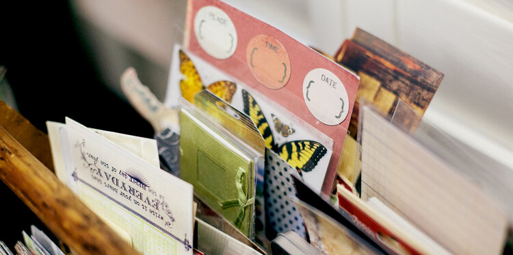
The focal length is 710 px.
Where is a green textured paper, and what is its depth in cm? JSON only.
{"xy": [215, 171], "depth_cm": 51.4}
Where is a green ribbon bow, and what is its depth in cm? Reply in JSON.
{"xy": [241, 199], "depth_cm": 49.3}
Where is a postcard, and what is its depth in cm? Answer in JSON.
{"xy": [266, 119], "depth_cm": 51.7}
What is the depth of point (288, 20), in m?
0.593
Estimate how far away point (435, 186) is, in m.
0.426
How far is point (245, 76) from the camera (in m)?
0.526
